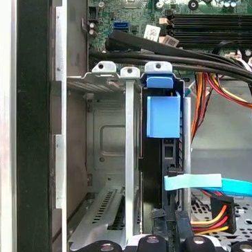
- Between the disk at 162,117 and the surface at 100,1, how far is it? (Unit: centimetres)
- 20.2 cm
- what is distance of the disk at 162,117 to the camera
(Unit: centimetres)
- 17.0 cm
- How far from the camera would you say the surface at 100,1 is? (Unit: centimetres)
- 30.9 cm
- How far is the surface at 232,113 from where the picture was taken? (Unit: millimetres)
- 318 mm
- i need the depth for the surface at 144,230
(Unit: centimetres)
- 17.9 cm
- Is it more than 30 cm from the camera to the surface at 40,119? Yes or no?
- no
